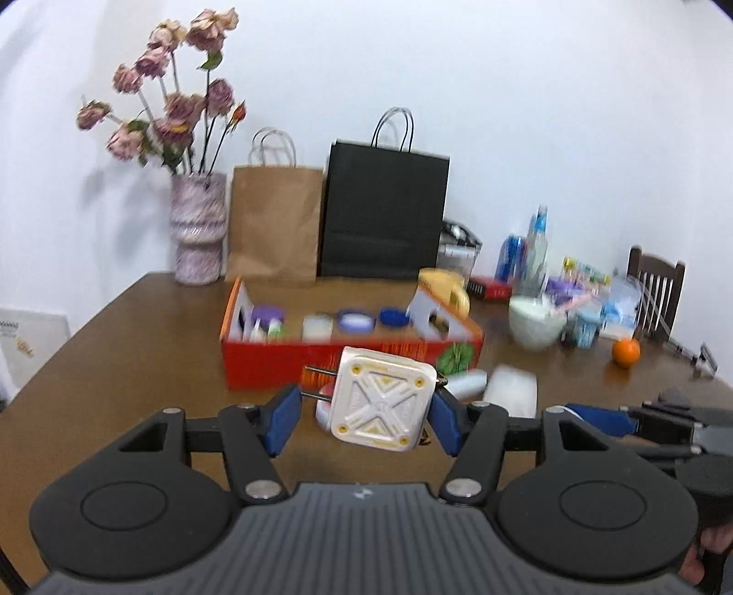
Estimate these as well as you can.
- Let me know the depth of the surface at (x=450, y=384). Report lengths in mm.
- 401 mm
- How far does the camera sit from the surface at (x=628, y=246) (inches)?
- 38.2 in
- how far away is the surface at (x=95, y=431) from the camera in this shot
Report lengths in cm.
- 24.9 cm
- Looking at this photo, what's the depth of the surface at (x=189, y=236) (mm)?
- 624 mm
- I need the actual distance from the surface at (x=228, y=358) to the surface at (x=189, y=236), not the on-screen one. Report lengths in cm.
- 40.1 cm
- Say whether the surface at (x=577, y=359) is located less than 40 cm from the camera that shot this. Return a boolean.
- false
